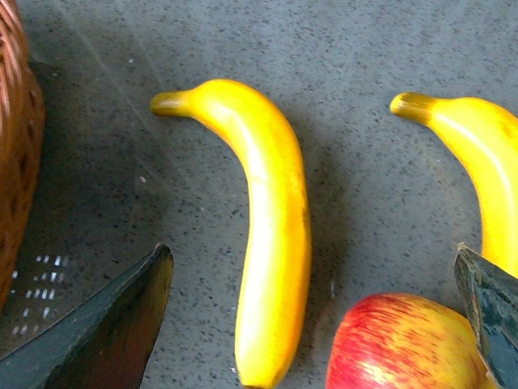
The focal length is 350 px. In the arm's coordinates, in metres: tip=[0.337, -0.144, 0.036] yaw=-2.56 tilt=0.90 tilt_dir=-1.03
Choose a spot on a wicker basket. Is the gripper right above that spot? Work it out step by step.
Wicker basket: pixel (14, 163)
Going straight down, the gripper lands at: (285, 284)
Error right in the image ≈ -0.141 m
Error up in the image ≈ 0.055 m
Image right, in the arm's axes = (cos(yaw), sin(yaw)) = (cos(-2.56), sin(-2.56)) = (-0.836, -0.549)
Image up, in the arm's axes = (-sin(yaw), cos(yaw)) = (0.549, -0.836)
Move = error right × image right + error up × image up = -0.141 × (-0.836, -0.549) + 0.055 × (0.549, -0.836) = (0.148, 0.031) m
Goal = tip + move = (0.337, -0.144) + (0.148, 0.031) = (0.485, -0.113) m
Distance to move = √(0.148² + 0.031²) = 0.151 m
Lined up (within 0.02 m)? 0.151 ≥ 0.02, so no
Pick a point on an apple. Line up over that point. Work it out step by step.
Apple: pixel (398, 340)
Going straight down, the gripper lands at: (285, 284)
Error right in the image ≈ 0.043 m
Error up in the image ≈ -0.024 m
Image right, in the arm's axes = (cos(yaw), sin(yaw)) = (cos(-2.56), sin(-2.56)) = (-0.836, -0.549)
Image up, in the arm's axes = (-sin(yaw), cos(yaw)) = (0.549, -0.836)
Move = error right × image right + error up × image up = 0.043 × (-0.836, -0.549) + (-0.024) × (0.549, -0.836) = (-0.049, -0.004) m
Goal = tip + move = (0.337, -0.144) + (-0.049, -0.004) = (0.288, -0.148) m
Distance to move = √((-0.049)² + (-0.004)²) = 0.049 m
Already lined up (within 0.02 m)? 0.049 ≥ 0.02, so no
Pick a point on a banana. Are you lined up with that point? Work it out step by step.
Banana: pixel (236, 111)
Going straight down, the gripper lands at: (285, 284)
Error right in the image ≈ -0.029 m
Error up in the image ≈ 0.096 m
Image right, in the arm's axes = (cos(yaw), sin(yaw)) = (cos(-2.56), sin(-2.56)) = (-0.836, -0.549)
Image up, in the arm's axes = (-sin(yaw), cos(yaw)) = (0.549, -0.836)
Move = error right × image right + error up × image up = -0.029 × (-0.836, -0.549) + 0.096 × (0.549, -0.836) = (0.077, -0.064) m
Goal = tip + move = (0.337, -0.144) + (0.077, -0.064) = (0.414, -0.208) m
Distance to move = √(0.077² + (-0.064)²) = 0.100 m
Lined up (within 0.02 m)? 0.100 ≥ 0.02, so no
